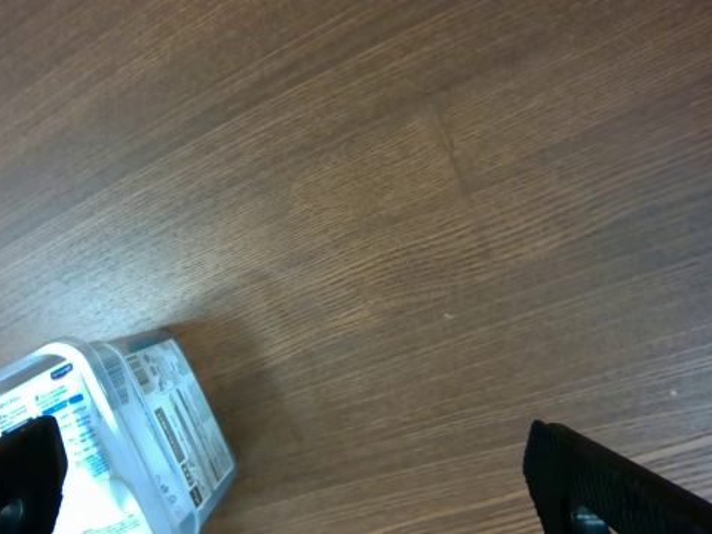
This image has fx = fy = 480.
**Next, the distance between the surface at <472, 469> and the surface at <331, 333>. (Unit: centimeters)**
~11.3 cm

**How far is the surface at <190, 248> from me, looking through this camera? (Unit: centimeters)**
Close to 30.1 cm.

**The surface at <116, 356> closer than 40 cm to the lens?**
Yes

**Camera-to-surface at <472, 469> range? (Unit: centimeters)**
The depth is 28.5 cm.

**Now find how far the surface at <705, 266> is from the surface at <620, 215>. (Unit: centimeters)**
~4.7 cm

**Looking at this photo, what's the depth of the surface at <705, 266>? (Unit: centimeters)**
I'd estimate 26.3 cm.

